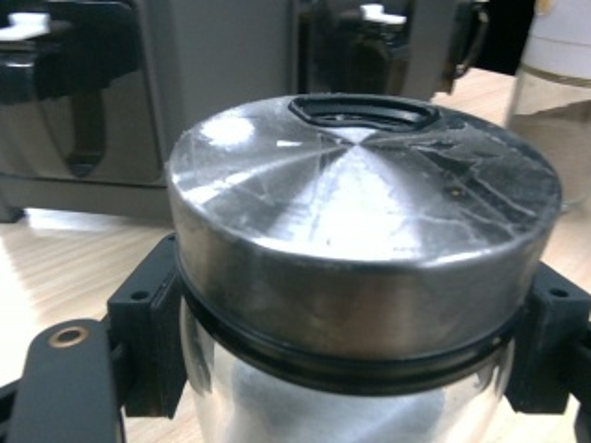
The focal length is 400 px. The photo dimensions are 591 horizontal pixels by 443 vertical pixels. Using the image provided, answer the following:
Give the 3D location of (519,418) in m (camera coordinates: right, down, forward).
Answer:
(0.083, 0.073, 0.147)

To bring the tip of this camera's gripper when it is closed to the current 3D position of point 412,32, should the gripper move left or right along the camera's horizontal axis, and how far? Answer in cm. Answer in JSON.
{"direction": "right", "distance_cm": 6.3}

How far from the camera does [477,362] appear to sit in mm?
62

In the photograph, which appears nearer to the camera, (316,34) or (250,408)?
(250,408)

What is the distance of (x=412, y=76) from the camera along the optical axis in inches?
10.62

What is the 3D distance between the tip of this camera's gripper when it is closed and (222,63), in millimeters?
112

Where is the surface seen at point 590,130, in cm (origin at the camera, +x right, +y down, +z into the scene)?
(15.5, -4.8, 20.8)

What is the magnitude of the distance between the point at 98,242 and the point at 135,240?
0.022m

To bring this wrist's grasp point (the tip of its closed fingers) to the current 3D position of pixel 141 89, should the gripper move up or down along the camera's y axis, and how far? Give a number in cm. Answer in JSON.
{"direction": "up", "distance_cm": 6.4}

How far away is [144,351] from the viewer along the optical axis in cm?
7.2

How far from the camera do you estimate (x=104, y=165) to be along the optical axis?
197 mm

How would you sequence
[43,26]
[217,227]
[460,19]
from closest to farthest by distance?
[217,227], [43,26], [460,19]

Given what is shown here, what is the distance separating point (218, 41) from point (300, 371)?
158 millimetres

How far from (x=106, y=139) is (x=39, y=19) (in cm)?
5.3

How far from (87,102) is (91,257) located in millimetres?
93

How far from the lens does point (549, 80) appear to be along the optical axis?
0.672 ft

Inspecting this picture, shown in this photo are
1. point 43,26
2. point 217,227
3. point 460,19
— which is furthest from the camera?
point 460,19

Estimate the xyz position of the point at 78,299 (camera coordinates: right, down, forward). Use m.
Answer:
(-0.108, 0.039, 0.200)

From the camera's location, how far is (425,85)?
28.9 centimetres

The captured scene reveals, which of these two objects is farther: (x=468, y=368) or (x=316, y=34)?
(x=316, y=34)

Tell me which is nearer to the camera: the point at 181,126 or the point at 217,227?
the point at 217,227

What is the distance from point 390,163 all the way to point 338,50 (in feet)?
0.540

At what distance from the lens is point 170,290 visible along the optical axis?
0.076 metres

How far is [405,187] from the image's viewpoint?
0.200 ft

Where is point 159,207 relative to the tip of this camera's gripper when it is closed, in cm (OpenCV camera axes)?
(-8.1, -1.5, 9.6)

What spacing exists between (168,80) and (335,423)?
155 millimetres

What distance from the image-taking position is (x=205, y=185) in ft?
0.201
